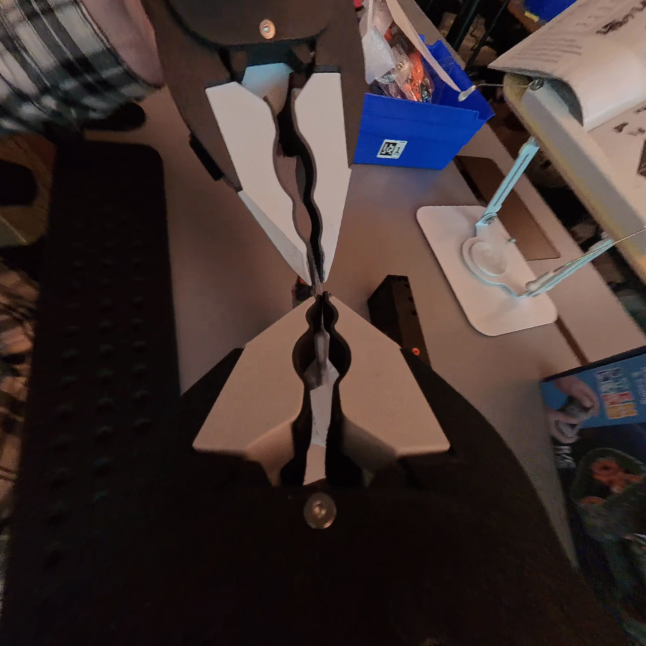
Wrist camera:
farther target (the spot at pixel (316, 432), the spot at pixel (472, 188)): spot at pixel (472, 188)
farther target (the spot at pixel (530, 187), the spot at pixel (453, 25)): spot at pixel (453, 25)
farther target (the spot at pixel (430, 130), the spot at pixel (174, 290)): spot at pixel (430, 130)
